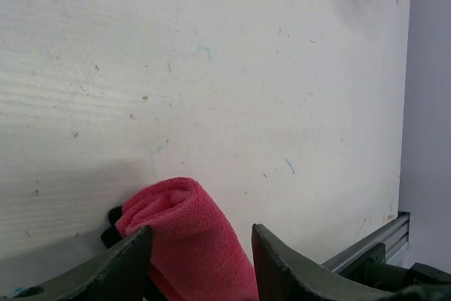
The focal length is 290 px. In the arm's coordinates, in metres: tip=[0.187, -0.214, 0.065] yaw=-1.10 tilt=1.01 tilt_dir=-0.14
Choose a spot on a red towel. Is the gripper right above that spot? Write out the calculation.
Red towel: at (202, 270)
Where the gripper would land: (195, 226)
Offset right in the picture ≈ 0.008 m
Offset up in the picture ≈ -0.028 m
Picture right, in the arm's axes = (cos(yaw), sin(yaw)) = (cos(-1.10), sin(-1.10)) = (0.454, -0.891)
Picture up, in the arm's axes = (-sin(yaw), cos(yaw)) = (0.891, 0.454)
Move = offset right × picture right + offset up × picture up = 0.008 × (0.454, -0.891) + (-0.028) × (0.891, 0.454) = (-0.021, -0.020) m
New position = tip + move = (0.187, -0.214) + (-0.021, -0.020) = (0.166, -0.234) m
Distance to move = √((-0.021)² + (-0.020)²) = 0.029 m
Lined up (within 0.02 m)? 0.029 ≥ 0.02, so no
